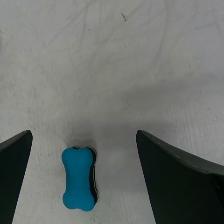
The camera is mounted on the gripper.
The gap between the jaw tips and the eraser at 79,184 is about 8.5 centimeters.
